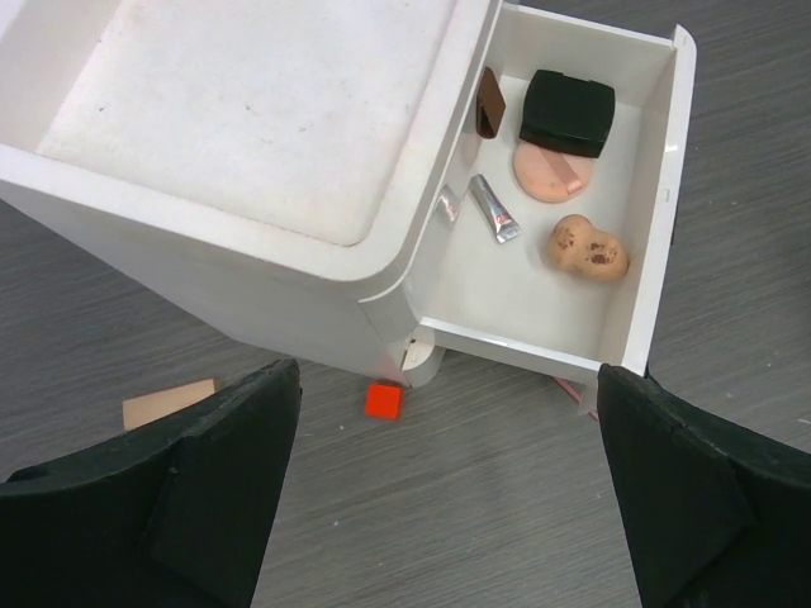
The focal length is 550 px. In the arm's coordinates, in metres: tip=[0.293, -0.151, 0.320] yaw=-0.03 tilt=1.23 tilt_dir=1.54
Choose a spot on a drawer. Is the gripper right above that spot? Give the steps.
Drawer: at (513, 310)
Where the gripper would land: (456, 463)
Offset right in the picture ~ 0.041 m
Offset up in the picture ~ 0.096 m
Picture right, in the arm's axes = (cos(yaw), sin(yaw)) = (cos(-0.03), sin(-0.03)) = (1.000, -0.030)
Picture up, in the arm's axes = (-sin(yaw), cos(yaw)) = (0.030, 1.000)
Move = offset right * picture right + offset up * picture up = 0.041 * (1.000, -0.030) + 0.096 * (0.030, 1.000) = (0.044, 0.095) m
Target = tip + move = (0.293, -0.151) + (0.044, 0.095) = (0.337, -0.056) m
Length of the move = sqrt(0.044**2 + 0.095**2) = 0.105 m
Lined up (within 0.02 m)? 0.105 >= 0.02, so no
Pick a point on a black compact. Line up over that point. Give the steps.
Black compact: at (569, 104)
Where the gripper would land: (456, 463)
Offset right in the picture ~ 0.085 m
Offset up in the picture ~ 0.245 m
Picture right, in the arm's axes = (cos(yaw), sin(yaw)) = (cos(-0.03), sin(-0.03)) = (1.000, -0.030)
Picture up, in the arm's axes = (-sin(yaw), cos(yaw)) = (0.030, 1.000)
Move = offset right * picture right + offset up * picture up = 0.085 * (1.000, -0.030) + 0.245 * (0.030, 1.000) = (0.092, 0.242) m
Target = tip + move = (0.293, -0.151) + (0.092, 0.242) = (0.385, 0.091) m
Length of the move = sqrt(0.092**2 + 0.242**2) = 0.259 m
Already lined up (within 0.02 m)? 0.259 >= 0.02, so no
